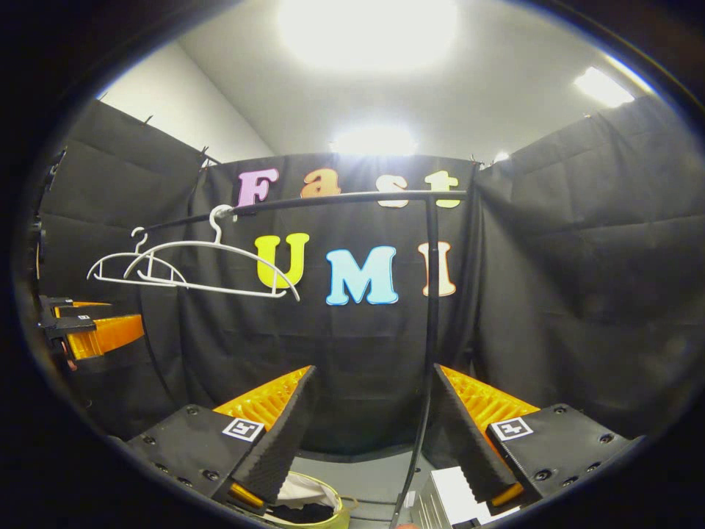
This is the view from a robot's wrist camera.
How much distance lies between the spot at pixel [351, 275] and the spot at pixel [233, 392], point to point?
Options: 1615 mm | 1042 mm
1042 mm
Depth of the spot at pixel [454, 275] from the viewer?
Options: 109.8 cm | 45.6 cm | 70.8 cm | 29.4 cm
109.8 cm
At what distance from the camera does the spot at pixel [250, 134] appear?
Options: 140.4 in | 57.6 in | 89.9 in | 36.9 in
89.9 in
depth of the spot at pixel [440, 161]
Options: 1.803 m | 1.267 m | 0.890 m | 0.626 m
1.267 m
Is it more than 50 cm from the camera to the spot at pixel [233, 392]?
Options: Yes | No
Yes
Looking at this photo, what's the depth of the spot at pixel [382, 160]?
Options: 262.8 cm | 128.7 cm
128.7 cm
